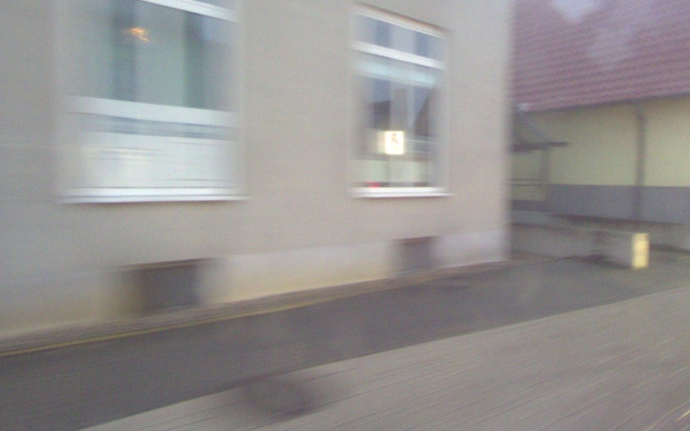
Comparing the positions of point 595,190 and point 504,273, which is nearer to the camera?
point 504,273

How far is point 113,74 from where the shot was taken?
5265 millimetres

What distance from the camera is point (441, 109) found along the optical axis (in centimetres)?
787

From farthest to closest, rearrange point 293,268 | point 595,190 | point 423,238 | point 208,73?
point 595,190, point 423,238, point 293,268, point 208,73

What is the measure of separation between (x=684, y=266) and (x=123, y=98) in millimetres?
9122

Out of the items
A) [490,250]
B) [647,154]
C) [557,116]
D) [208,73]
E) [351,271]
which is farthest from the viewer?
[557,116]

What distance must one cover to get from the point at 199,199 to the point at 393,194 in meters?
2.78

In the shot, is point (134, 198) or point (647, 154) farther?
point (647, 154)

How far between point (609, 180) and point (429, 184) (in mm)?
8555

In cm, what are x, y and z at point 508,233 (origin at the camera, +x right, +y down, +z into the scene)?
(358, 38, 1102)

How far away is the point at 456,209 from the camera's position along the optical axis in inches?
318

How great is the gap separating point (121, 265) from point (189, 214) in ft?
2.55

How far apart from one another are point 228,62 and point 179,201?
5.08ft

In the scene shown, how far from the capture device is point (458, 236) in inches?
321

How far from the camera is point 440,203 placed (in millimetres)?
7842

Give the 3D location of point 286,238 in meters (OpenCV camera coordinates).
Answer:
(-0.69, 0.26, 6.18)

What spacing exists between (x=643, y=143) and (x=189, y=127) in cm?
1206

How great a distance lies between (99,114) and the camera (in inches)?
196

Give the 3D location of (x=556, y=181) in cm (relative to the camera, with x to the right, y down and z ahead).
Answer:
(643, -97, 1511)

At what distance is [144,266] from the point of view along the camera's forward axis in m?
5.38

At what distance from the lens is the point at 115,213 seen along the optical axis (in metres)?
5.04

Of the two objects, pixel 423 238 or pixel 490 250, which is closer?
pixel 423 238

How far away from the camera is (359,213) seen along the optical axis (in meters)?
6.87
